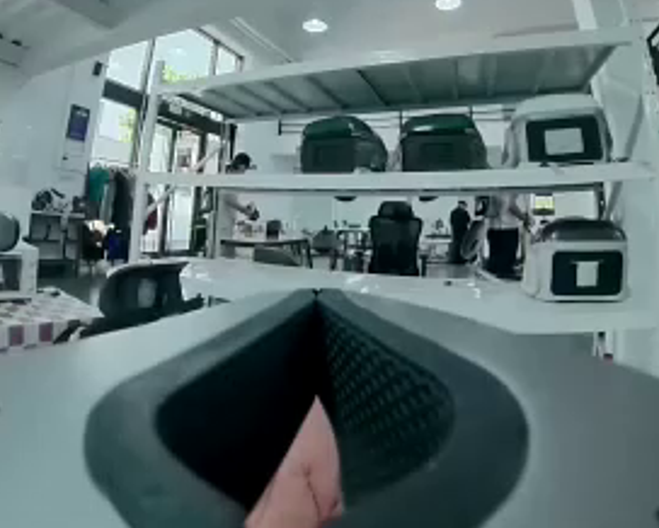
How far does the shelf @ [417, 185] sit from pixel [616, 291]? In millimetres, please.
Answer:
roughly 731 mm
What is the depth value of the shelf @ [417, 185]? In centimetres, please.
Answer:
roughly 107.9 cm
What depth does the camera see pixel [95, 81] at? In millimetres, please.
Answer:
roughly 3913 mm
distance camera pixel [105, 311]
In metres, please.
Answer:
roughly 0.995 m
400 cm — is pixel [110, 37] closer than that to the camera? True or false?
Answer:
true
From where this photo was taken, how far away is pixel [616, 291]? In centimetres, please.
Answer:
roughly 104.2 cm
